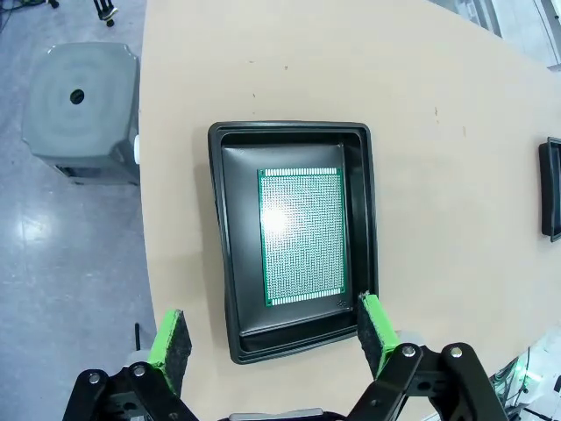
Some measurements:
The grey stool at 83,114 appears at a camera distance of 59.6 centimeters.
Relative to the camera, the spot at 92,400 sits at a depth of 7.4 centimeters.
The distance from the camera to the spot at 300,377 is 29.1 centimeters.
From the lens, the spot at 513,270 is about 41.3 centimeters away.
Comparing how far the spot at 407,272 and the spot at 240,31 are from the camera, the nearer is the spot at 240,31.
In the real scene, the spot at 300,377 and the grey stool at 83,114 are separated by 67.7 centimeters, point to point.
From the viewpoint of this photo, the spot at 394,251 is 32.1 centimeters away.
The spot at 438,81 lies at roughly 33.6 centimeters from the camera.
